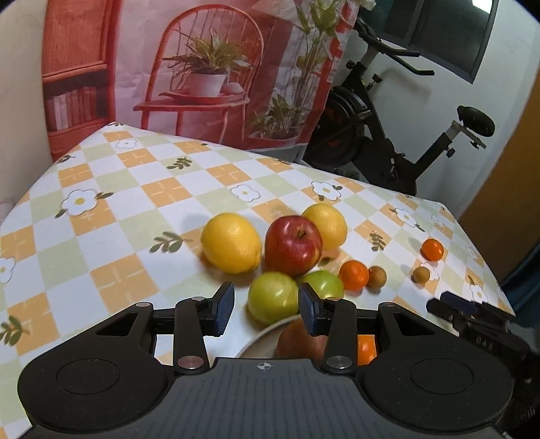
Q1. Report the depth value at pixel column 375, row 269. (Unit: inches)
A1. Approximately 11.2 in.

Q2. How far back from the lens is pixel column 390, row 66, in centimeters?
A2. Pixel column 390, row 66 sits about 115.5 cm away.

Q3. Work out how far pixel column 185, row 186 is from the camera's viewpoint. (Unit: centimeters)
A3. The camera is 34.5 cm from pixel column 185, row 186.

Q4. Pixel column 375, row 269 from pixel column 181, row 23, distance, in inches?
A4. Close to 30.5 in.

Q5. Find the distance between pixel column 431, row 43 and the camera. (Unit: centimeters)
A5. I'd say 97.6 cm.

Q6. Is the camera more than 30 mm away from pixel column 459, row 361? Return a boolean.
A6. true

